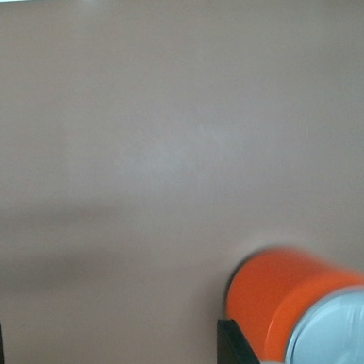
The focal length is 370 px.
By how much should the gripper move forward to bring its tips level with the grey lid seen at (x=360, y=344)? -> 0.214m
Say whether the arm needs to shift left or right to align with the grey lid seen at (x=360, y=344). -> right
